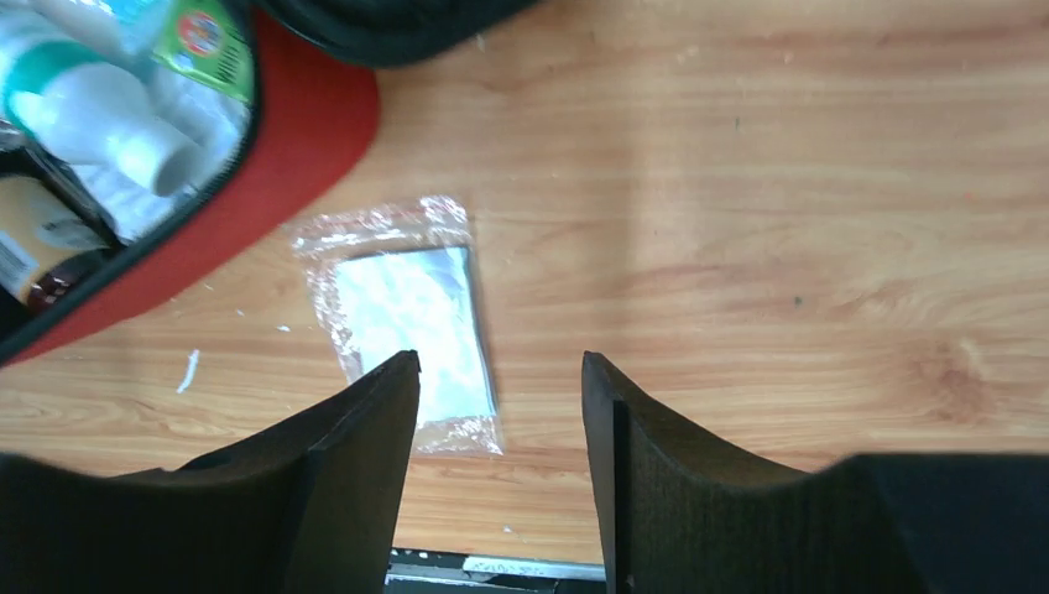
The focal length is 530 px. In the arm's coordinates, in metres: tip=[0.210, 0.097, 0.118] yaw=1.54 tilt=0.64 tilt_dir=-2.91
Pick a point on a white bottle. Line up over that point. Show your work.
White bottle: pixel (74, 99)
Going straight down, the gripper lands at: (550, 279)
Offset right in the image: about -0.181 m
Offset up in the image: about 0.078 m
Image right, in the arm's axes = (cos(yaw), sin(yaw)) = (cos(1.54), sin(1.54)) = (0.031, 1.000)
Image up, in the arm's axes = (-sin(yaw), cos(yaw)) = (-1.000, 0.031)
Move = offset right * image right + offset up * image up = -0.181 * (0.031, 1.000) + 0.078 * (-1.000, 0.031) = (-0.084, -0.179) m
New position = tip + move = (0.210, 0.097) + (-0.084, -0.179) = (0.126, -0.082) m
Length of the move = sqrt((-0.084)^2 + (-0.179)^2) = 0.198 m
Lined up before moving (within 0.02 m)? 0.198 >= 0.02, so no
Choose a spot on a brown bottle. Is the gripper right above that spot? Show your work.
Brown bottle: pixel (52, 250)
Going straight down, the gripper lands at: (550, 279)
Offset right in the image: about -0.225 m
Offset up in the image: about 0.015 m
Image right, in the arm's axes = (cos(yaw), sin(yaw)) = (cos(1.54), sin(1.54)) = (0.031, 1.000)
Image up, in the arm's axes = (-sin(yaw), cos(yaw)) = (-1.000, 0.031)
Move = offset right * image right + offset up * image up = -0.225 * (0.031, 1.000) + 0.015 * (-1.000, 0.031) = (-0.022, -0.225) m
New position = tip + move = (0.210, 0.097) + (-0.022, -0.225) = (0.188, -0.128) m
Length of the move = sqrt((-0.022)^2 + (-0.225)^2) = 0.226 m
Lined up (within 0.02 m)? 0.226 >= 0.02, so no
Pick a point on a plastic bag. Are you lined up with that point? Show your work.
Plastic bag: pixel (387, 254)
Going straight down, the gripper lands at: (550, 279)
Offset right in the image: about -0.078 m
Offset up in the image: about 0.011 m
Image right, in the arm's axes = (cos(yaw), sin(yaw)) = (cos(1.54), sin(1.54)) = (0.031, 1.000)
Image up, in the arm's axes = (-sin(yaw), cos(yaw)) = (-1.000, 0.031)
Move = offset right * image right + offset up * image up = -0.078 * (0.031, 1.000) + 0.011 * (-1.000, 0.031) = (-0.013, -0.078) m
New position = tip + move = (0.210, 0.097) + (-0.013, -0.078) = (0.197, 0.019) m
Length of the move = sqrt((-0.013)^2 + (-0.078)^2) = 0.079 m
Lined up (within 0.02 m)? 0.079 >= 0.02, so no
